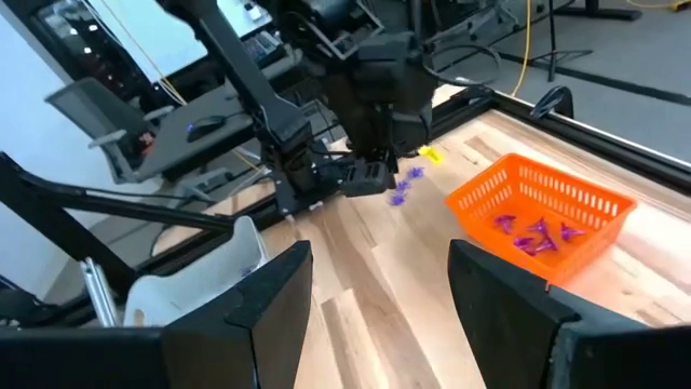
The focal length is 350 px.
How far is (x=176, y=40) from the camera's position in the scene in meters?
2.634

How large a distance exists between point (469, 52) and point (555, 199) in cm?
304.2

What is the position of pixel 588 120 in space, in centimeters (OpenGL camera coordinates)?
(122.0, 37.9, -178.4)

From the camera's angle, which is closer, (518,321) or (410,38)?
(518,321)

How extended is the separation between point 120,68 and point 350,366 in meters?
3.515

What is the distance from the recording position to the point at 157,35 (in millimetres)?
2569

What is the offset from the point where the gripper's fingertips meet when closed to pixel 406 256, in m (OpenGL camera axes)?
(0.059, -0.062, -0.340)

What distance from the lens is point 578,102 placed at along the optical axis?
76.38 inches

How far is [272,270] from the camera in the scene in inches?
3.17

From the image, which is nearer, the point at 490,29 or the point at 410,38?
the point at 410,38

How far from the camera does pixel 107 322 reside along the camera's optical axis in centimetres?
53.6

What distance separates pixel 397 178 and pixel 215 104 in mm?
868

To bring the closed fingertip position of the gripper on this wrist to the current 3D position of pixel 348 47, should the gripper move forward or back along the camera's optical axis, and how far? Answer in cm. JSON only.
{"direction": "forward", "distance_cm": 23.9}

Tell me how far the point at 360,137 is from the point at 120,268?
477mm

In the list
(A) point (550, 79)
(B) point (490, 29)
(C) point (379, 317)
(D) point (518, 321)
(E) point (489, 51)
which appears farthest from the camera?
(B) point (490, 29)

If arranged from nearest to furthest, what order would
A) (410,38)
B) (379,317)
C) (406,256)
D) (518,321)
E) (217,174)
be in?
(518,321), (410,38), (379,317), (406,256), (217,174)

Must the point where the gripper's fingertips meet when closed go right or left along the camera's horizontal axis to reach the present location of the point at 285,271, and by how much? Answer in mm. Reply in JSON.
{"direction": "left", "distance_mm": 26}

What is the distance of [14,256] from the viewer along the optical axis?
236.8cm

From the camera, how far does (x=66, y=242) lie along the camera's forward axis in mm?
534

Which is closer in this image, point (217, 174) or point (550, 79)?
point (550, 79)

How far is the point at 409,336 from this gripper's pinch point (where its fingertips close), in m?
0.291

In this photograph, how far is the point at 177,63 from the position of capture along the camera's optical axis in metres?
2.706

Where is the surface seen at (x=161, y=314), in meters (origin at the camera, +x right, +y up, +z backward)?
(-0.277, -0.176, -0.504)

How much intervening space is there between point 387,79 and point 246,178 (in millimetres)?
2643

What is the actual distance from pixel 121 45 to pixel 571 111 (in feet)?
9.734

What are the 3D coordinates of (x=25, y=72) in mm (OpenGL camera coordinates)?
(-2513, 930, -2662)

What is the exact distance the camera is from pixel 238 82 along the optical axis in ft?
1.685
